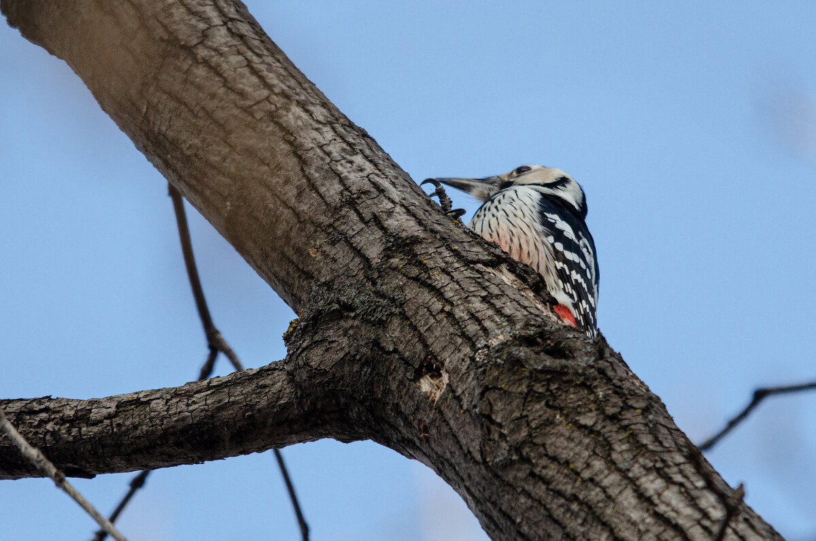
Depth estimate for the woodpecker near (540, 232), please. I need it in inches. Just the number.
30.4
